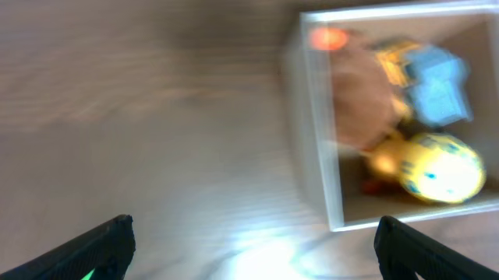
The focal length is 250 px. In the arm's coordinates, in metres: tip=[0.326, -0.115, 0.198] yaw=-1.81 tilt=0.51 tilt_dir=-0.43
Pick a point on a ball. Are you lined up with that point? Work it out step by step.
Ball: pixel (442, 168)
Where the gripper would land: (231, 175)
Offset right in the picture ≈ 0.184 m
Offset up in the picture ≈ 0.015 m
Picture right, in the arm's axes = (cos(yaw), sin(yaw)) = (cos(-1.81), sin(-1.81)) = (-0.237, -0.972)
Picture up, in the arm's axes = (-sin(yaw), cos(yaw)) = (0.972, -0.237)
Move = offset right · picture right + offset up · picture up = 0.184 · (-0.237, -0.972) + 0.015 · (0.972, -0.237) = (-0.029, -0.182) m
Target = tip + move = (0.326, -0.115) + (-0.029, -0.182) = (0.297, -0.297) m
Distance to move = √((-0.029)² + (-0.182)²) = 0.184 m
Lined up (within 0.02 m)? 0.184 ≥ 0.02, so no
